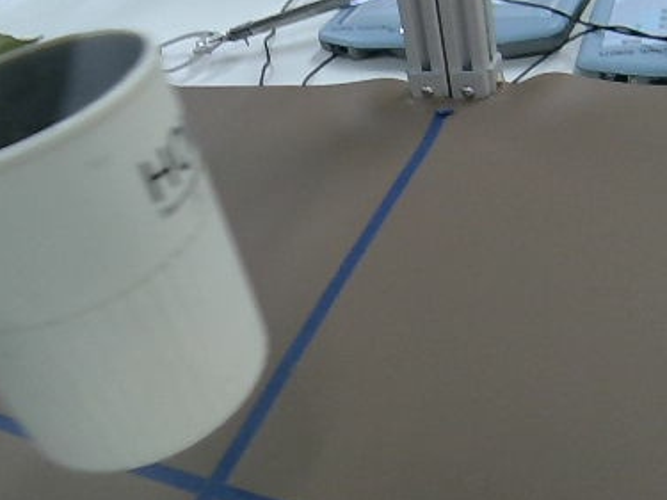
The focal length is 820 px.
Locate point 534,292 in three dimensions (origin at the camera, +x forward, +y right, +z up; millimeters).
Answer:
(461, 110, -23)

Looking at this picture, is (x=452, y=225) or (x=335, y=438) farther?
(x=452, y=225)

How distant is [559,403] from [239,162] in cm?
34.1

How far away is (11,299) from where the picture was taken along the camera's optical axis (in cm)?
19.3

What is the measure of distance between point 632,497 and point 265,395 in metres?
0.18

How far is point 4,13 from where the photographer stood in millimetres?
1525

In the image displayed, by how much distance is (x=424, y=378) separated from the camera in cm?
42.7

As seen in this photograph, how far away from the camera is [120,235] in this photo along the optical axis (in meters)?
0.19

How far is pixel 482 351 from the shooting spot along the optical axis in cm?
43.3

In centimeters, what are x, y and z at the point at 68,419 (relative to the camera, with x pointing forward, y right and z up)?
(21.4, -7.0, -4.5)

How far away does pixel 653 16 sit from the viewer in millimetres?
850

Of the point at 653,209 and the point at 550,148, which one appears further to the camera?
the point at 550,148

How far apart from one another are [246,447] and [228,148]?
0.32 meters

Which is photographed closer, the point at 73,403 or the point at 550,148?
the point at 73,403

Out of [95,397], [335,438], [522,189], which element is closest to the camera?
[95,397]

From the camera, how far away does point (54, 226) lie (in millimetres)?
185

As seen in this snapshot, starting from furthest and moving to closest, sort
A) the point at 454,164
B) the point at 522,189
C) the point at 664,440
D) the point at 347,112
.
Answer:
the point at 347,112 > the point at 454,164 > the point at 522,189 > the point at 664,440

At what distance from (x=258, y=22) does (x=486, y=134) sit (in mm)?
582

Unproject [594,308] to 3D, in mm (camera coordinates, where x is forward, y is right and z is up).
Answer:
(441, 136, -31)

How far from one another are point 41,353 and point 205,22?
1.09m

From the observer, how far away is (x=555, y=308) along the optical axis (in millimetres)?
447

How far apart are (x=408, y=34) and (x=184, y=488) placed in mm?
380

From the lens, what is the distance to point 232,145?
0.68 m
